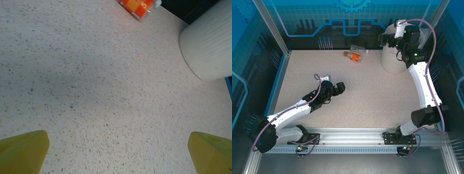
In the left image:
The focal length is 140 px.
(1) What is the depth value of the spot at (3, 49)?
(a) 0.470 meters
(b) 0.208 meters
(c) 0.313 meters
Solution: b
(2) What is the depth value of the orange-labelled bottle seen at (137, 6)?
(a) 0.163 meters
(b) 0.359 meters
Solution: b
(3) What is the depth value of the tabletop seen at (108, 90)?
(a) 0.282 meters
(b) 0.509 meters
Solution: a
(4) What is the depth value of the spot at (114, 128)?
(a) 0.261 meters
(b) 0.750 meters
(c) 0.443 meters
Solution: a
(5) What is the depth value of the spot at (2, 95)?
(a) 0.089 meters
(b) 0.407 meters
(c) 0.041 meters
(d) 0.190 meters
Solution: d
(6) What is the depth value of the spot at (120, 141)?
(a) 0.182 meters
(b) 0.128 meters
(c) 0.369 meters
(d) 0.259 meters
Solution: d
